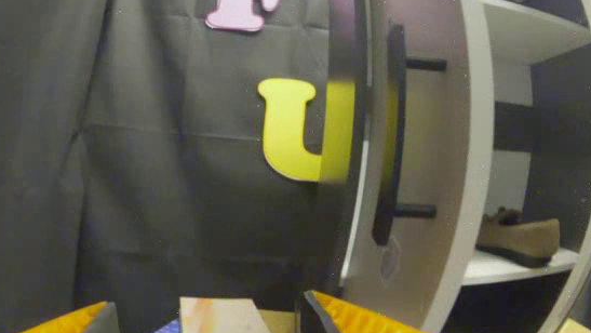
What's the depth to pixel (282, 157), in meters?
Looks like 0.948 meters.
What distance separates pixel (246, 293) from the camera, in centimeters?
Depth: 93.8 centimeters.
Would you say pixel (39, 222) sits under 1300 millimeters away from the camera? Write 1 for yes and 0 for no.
1
